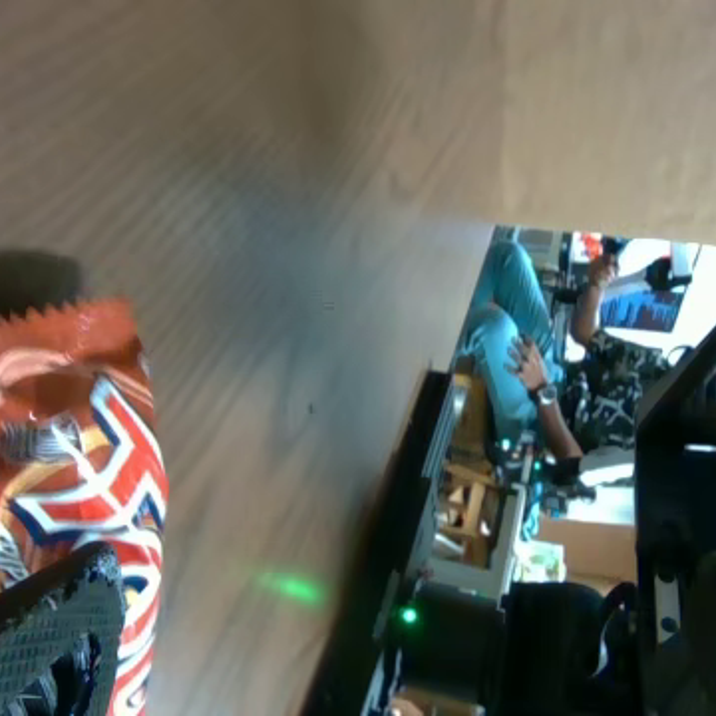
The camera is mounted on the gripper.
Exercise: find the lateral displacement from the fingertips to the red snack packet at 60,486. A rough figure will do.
left: 6 cm
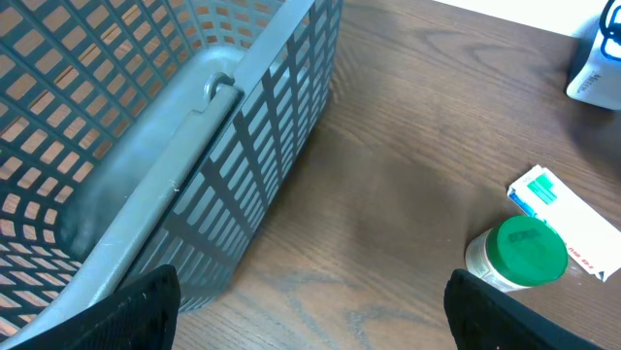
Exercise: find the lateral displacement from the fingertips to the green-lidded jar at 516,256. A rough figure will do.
right: 19 cm
